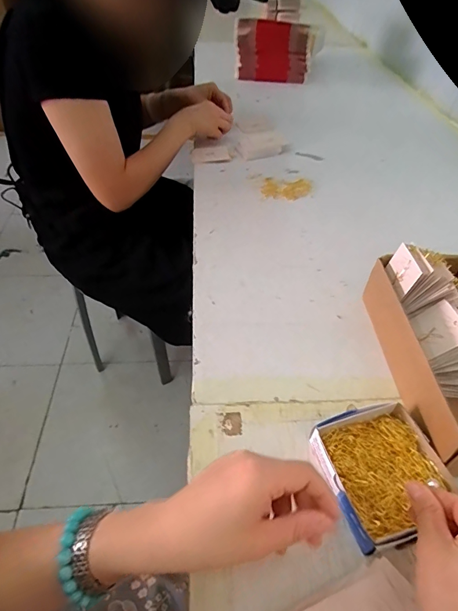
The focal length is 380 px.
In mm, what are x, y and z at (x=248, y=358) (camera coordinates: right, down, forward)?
(24, 65, 463)

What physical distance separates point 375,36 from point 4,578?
2061mm

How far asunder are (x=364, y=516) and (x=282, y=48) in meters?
1.29

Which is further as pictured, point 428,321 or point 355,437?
point 428,321

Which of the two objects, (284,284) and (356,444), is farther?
(284,284)

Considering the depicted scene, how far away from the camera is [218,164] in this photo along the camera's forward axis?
815 millimetres

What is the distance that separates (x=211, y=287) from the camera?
54.6cm

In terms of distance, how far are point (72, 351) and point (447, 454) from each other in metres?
1.31

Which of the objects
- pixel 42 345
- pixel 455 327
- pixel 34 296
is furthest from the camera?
pixel 34 296

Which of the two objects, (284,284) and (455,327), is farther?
(284,284)

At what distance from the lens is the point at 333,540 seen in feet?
1.08

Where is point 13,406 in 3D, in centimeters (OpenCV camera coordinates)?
(-68.5, 32.2, 120.6)

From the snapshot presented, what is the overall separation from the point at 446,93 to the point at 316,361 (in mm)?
1137

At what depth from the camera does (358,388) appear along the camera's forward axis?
1.441 ft

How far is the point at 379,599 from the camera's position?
27.7 centimetres

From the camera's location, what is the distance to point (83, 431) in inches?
46.29

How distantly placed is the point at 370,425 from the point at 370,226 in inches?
16.00

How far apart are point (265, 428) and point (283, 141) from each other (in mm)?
698

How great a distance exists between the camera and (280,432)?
0.40 metres

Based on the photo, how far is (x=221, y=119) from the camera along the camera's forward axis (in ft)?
2.77

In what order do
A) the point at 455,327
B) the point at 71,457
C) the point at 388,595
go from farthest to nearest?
the point at 71,457
the point at 455,327
the point at 388,595

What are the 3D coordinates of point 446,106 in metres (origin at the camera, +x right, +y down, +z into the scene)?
(0.652, -0.595, 1.136)

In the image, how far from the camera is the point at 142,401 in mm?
1239
